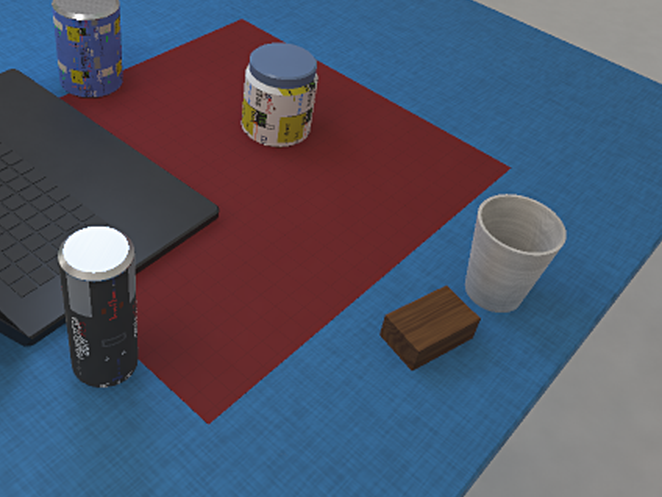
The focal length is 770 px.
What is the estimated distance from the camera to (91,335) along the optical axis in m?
0.556

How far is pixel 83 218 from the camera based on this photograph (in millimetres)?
716

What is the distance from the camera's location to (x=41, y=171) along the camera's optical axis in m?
0.755

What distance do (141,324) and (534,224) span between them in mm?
366

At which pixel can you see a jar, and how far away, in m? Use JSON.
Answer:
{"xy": [278, 94], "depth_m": 0.800}

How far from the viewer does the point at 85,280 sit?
51.4 cm

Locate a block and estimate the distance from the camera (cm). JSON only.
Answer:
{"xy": [428, 327], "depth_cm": 66.9}

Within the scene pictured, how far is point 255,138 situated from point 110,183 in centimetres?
17.5

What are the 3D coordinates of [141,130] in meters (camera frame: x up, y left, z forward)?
(0.133, 0.214, 0.843)

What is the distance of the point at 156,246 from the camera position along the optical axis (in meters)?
0.707

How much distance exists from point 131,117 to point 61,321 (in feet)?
1.000

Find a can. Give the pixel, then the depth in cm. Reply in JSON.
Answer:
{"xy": [100, 305], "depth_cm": 53.4}

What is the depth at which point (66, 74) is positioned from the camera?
0.849m

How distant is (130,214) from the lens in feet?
2.396

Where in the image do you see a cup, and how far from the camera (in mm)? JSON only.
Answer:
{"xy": [503, 266], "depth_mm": 679}

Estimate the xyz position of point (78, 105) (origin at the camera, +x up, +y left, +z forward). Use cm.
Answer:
(16.5, 29.2, 85.9)

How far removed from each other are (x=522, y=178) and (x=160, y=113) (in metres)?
0.420

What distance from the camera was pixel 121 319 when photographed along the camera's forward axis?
1.824 feet
